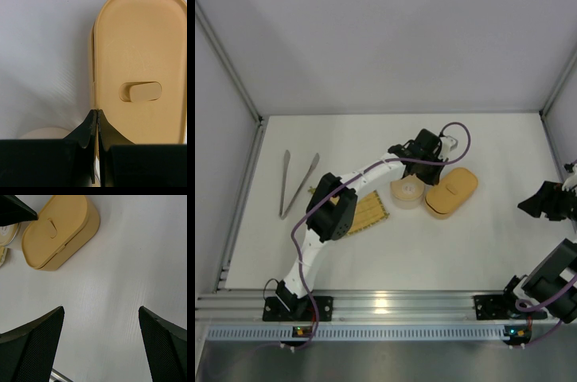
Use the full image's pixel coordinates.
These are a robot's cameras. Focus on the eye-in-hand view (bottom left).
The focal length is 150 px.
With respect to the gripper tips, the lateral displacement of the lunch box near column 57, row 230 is nine centimetres left.
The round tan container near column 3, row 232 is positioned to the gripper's left.
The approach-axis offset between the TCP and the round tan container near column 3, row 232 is twenty-six centimetres.
